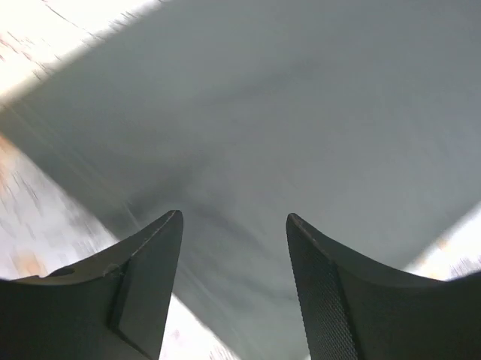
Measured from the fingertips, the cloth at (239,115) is 8.5 centimetres away.
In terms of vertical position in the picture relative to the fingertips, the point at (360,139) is further up.
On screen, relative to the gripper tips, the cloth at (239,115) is higher.
